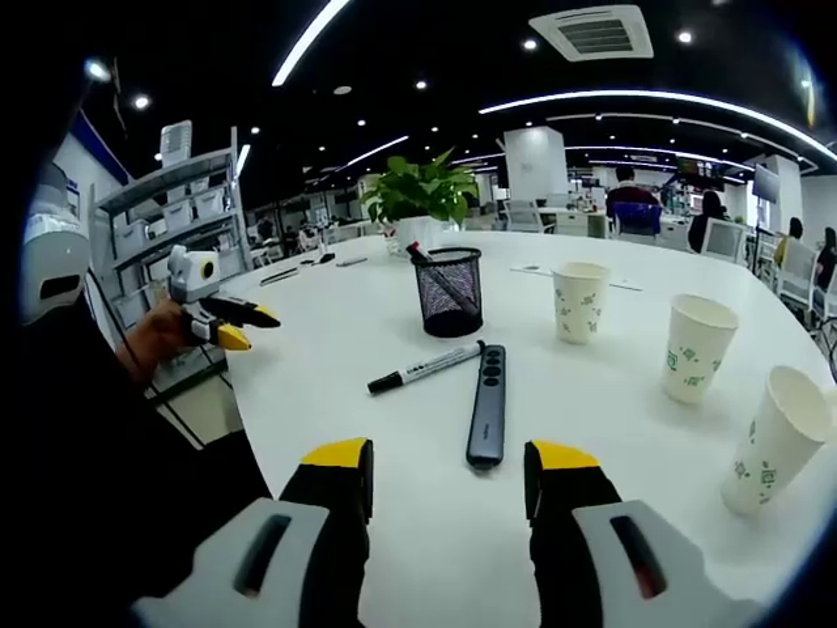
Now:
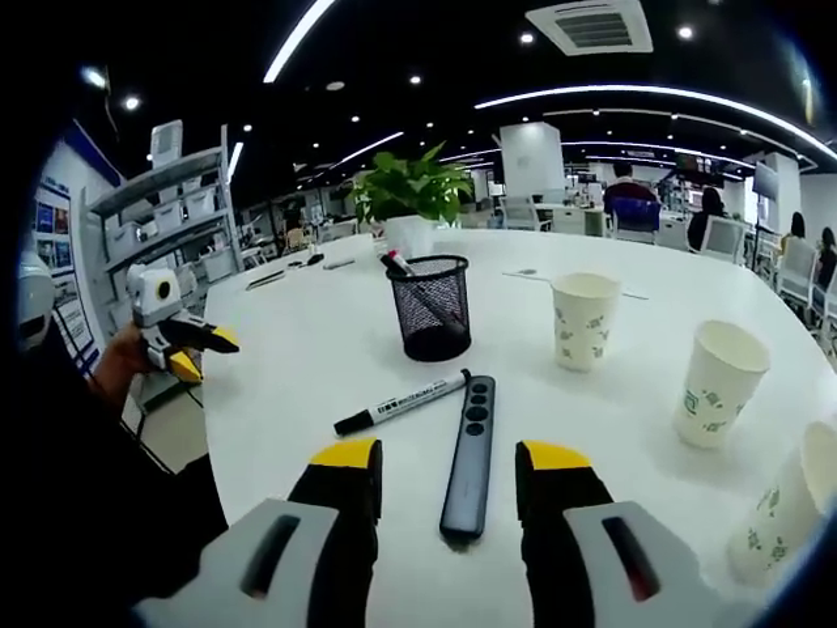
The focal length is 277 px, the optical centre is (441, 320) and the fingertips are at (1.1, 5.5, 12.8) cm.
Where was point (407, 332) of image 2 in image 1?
[427, 312]
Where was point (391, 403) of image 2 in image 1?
[418, 366]
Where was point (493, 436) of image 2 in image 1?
[506, 389]
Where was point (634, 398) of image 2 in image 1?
[626, 364]
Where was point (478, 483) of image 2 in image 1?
[496, 423]
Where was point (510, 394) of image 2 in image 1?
[519, 361]
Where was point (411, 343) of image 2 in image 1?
[430, 322]
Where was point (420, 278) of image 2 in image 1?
[440, 263]
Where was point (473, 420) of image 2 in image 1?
[489, 376]
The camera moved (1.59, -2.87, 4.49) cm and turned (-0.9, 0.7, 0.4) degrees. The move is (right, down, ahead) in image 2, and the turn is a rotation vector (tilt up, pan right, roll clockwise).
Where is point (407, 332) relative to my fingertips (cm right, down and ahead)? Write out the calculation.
Same point in image 1: (427, 312)
Lens distortion: small
Without the rotation = (427, 312) rotated by (0.9, -0.7, -0.4) degrees = (424, 308)
Parallax in y = 308 - 332 = -24 px
Pixels from centre = 308 - 320 = -12 px
Depth = (focal length * move down - pixels from centre * move ahead) / parallax = (277 * (-2.87) - (-12) * 4.49) / (-24) = (-794.99 - (-53.88)) / (-24) = -741.11 / (-24) = 30.9 cm
Right of the camera = (x - centre x) * depth / focal length = (407 - 441) * 30.9 / 277 = -3.8 cm
Down from the camera = (y - centre y) * depth / focal length = (332 - 320) * 30.9 / 277 = 1.3 cm
From the fingertips = (right, down, depth) - fingertips = (-3.8, 1.3, 30.9) - (1.1, 5.5, 12.8) = (-4.9, -4.2, 18.1) cm
Between the fingers? no
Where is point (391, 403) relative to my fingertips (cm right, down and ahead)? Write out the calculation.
Same point in image 1: (418, 366)
Lens distortion: too large to triangulate
Estimated depth ~ 22.6 cm
Right of the camera ~ -4.3 cm
Down from the camera ~ 7.1 cm
From the fingertips = (right, down, depth) - fingertips = (-4.3, 7.1, 22.6) - (1.1, 5.5, 12.8) = (-5.4, 1.6, 9.8) cm
Between the fingers? no
